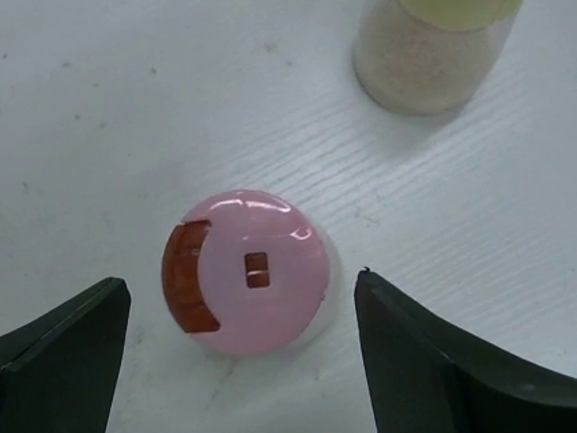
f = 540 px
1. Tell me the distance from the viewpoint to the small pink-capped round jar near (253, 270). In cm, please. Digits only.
15.0
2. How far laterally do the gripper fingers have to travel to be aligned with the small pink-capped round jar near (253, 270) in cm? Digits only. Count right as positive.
+0.4
